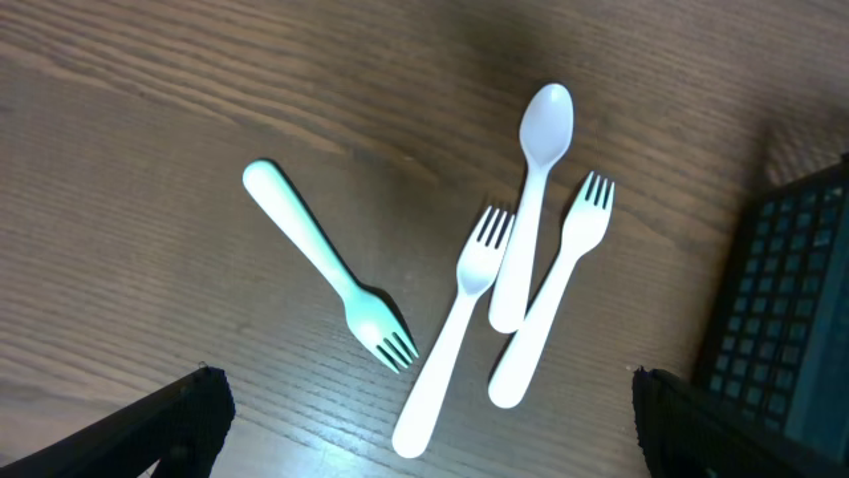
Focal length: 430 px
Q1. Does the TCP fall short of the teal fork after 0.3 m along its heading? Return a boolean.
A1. False

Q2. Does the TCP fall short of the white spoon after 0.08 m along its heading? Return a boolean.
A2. True

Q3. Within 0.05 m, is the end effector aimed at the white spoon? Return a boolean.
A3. False

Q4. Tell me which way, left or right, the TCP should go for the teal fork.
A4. Left

